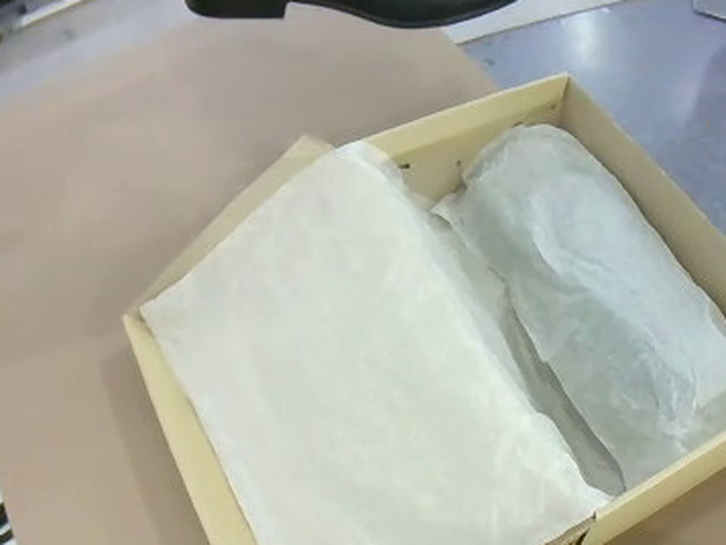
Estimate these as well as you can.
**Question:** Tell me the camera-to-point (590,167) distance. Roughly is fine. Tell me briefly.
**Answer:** 0.57 metres, roughly.

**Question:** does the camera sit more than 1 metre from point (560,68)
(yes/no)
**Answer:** Yes

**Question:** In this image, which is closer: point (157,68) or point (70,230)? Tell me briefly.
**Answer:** I'd say point (70,230).

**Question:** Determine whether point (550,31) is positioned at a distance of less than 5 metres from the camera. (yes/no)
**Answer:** Yes

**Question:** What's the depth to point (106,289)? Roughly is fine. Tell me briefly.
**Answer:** Looks like 0.67 metres.

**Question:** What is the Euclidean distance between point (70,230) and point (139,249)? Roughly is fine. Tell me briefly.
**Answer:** It comes to 0.10 metres.

